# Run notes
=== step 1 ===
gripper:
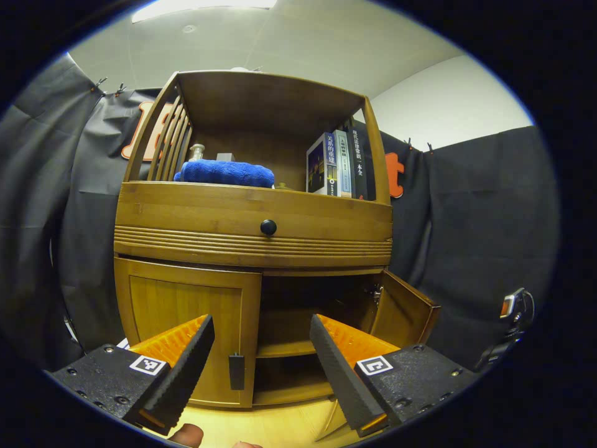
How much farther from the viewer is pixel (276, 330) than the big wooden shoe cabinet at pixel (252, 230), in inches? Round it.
5 in
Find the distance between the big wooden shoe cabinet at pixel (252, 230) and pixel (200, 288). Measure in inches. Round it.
6 in
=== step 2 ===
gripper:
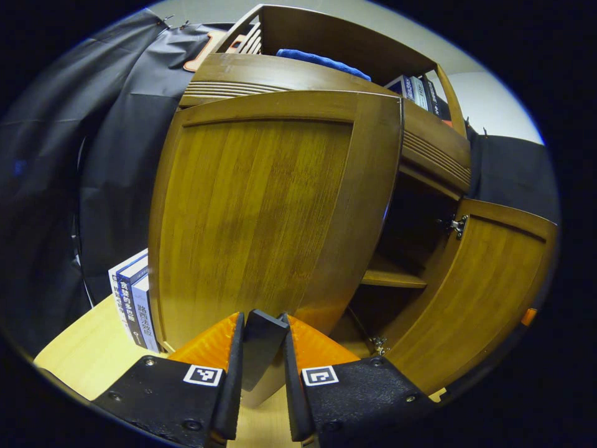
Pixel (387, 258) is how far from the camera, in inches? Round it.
20 in
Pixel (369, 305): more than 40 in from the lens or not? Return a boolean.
false
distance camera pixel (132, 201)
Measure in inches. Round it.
19 in
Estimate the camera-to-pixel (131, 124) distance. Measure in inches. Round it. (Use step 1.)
19 in
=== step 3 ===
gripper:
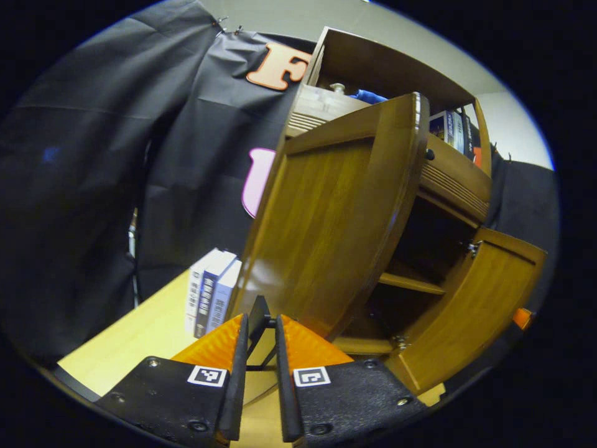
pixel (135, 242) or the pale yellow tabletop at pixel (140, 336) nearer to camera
the pale yellow tabletop at pixel (140, 336)
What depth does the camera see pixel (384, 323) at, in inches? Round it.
24 in
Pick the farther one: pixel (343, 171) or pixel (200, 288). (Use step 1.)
pixel (343, 171)
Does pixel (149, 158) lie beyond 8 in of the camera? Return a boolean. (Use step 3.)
true
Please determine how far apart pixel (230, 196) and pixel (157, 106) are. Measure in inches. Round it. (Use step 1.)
14 in
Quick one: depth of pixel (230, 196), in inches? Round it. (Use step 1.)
12 in
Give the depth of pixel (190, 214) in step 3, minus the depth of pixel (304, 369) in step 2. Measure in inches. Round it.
23 in
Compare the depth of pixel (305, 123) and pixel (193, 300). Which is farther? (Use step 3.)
pixel (193, 300)
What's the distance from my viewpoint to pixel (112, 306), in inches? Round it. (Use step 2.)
14 in
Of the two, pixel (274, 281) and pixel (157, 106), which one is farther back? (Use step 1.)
pixel (274, 281)
